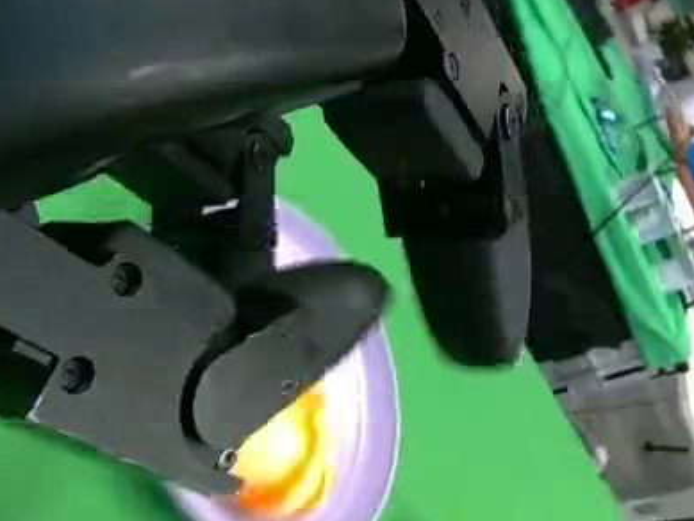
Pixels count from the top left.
Which one is closer up, the plate at pixel (x=375, y=429) or pixel (x=627, y=281)?
Answer: the plate at pixel (x=375, y=429)
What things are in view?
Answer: A black gripper, a purple-rimmed plate with a yellow-orange item, a green surface and a cluttered background are in view.
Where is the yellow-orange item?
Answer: It is on the purple-rimmed plate.
What depth would a depth sensor at the camera report for pixel (x=594, y=215)?
Answer: 953 mm
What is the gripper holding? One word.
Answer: Nothing
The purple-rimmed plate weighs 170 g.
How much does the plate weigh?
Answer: 170 g
What is the depth value of pixel (x=682, y=243)?
Answer: 987 mm
